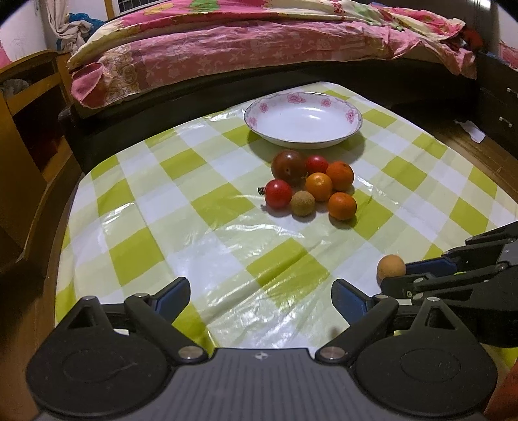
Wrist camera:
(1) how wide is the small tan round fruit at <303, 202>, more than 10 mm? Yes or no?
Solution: Yes.
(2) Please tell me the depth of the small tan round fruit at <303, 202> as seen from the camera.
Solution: Around 239 mm.
